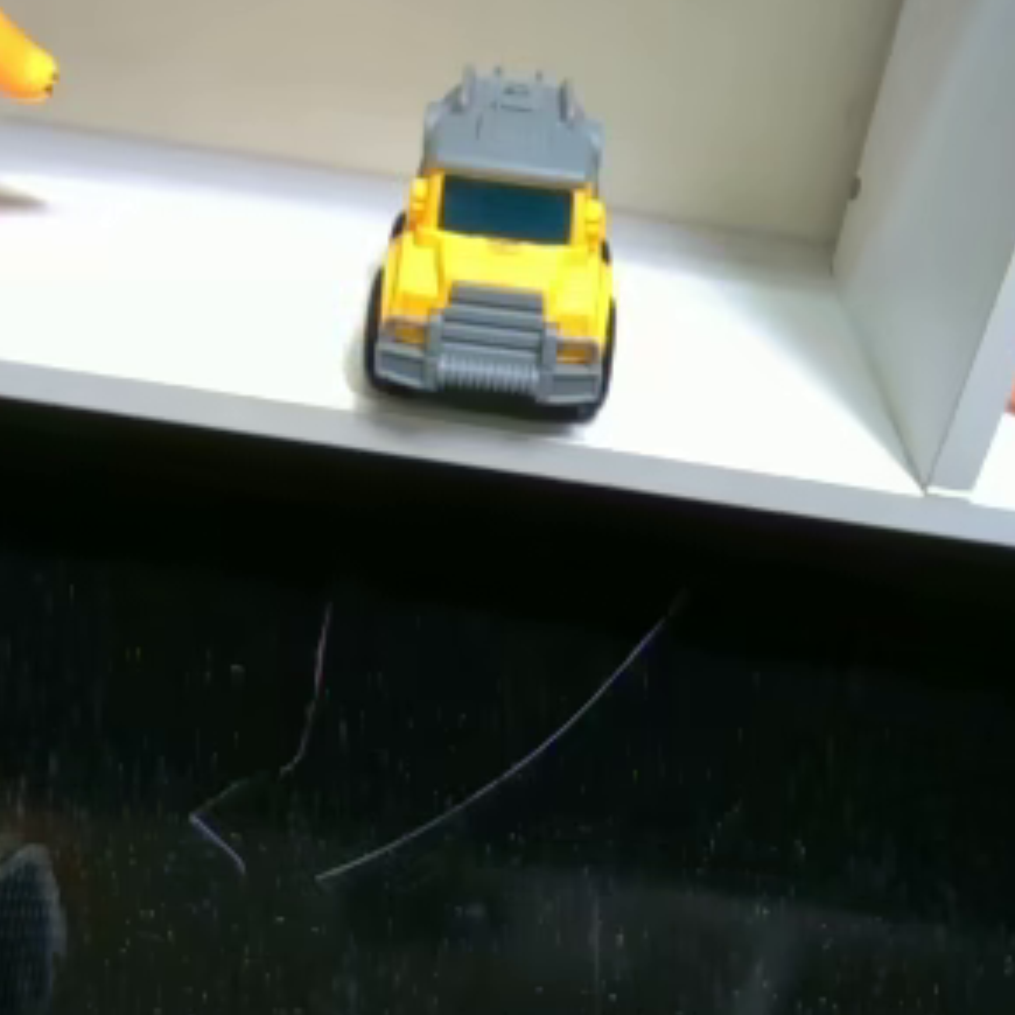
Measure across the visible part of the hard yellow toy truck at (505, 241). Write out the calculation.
Actual span ≈ 5.4 cm
Endpoints: (393, 224), (611, 258)
Span in pixels = √((611 - 393)² + (258 - 224)²) = 221 px
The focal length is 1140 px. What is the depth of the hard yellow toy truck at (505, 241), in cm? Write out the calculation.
Depth = focal length · actual span / span in pixels = 1140 · 5.4 / 221 = 27.9 cm
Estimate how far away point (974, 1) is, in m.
0.311
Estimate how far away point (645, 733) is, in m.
0.347
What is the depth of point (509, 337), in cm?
26.6
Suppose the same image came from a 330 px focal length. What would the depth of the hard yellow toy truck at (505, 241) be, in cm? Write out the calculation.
Depth = focal length · actual span / span in pixels = 330 · 5.4 / 221 = 8.1 cm
